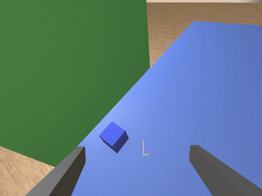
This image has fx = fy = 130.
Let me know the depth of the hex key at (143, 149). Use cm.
33 cm

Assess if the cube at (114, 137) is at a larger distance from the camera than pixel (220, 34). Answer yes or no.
No

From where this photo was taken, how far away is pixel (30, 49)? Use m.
0.47 m

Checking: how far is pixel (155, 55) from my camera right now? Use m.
2.23 m

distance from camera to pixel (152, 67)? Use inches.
21 in

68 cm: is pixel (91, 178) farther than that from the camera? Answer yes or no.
No

